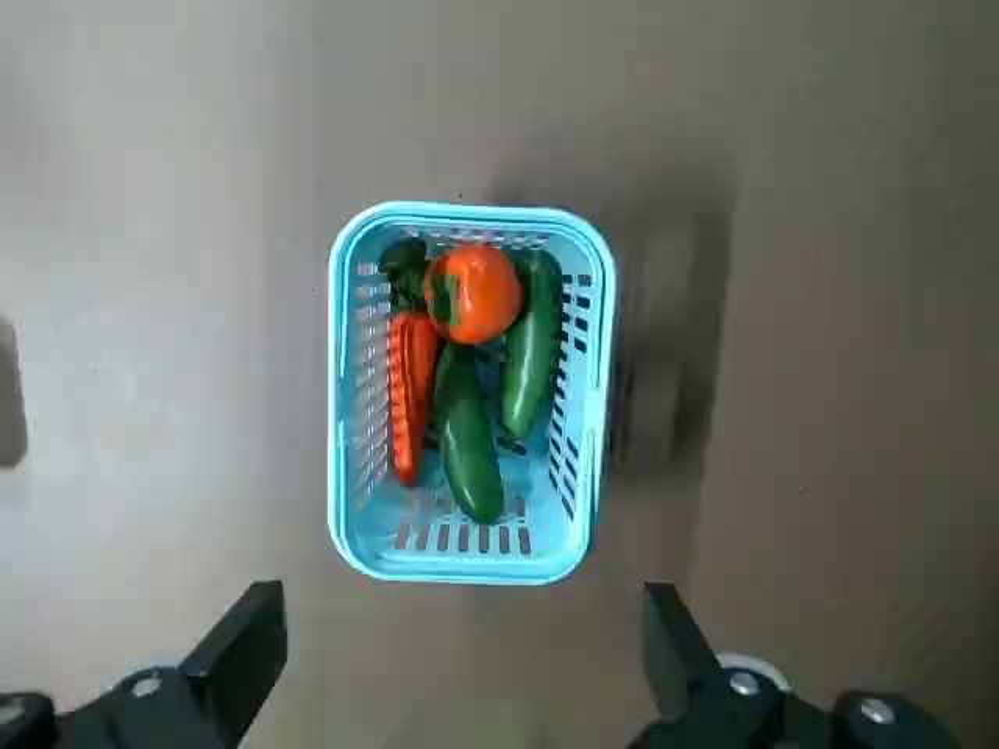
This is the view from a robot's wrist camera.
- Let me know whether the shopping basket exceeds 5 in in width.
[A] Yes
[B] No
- A
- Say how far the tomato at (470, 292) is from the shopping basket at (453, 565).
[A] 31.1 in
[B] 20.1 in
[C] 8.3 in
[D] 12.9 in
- C
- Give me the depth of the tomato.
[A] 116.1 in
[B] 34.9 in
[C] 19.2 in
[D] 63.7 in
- C
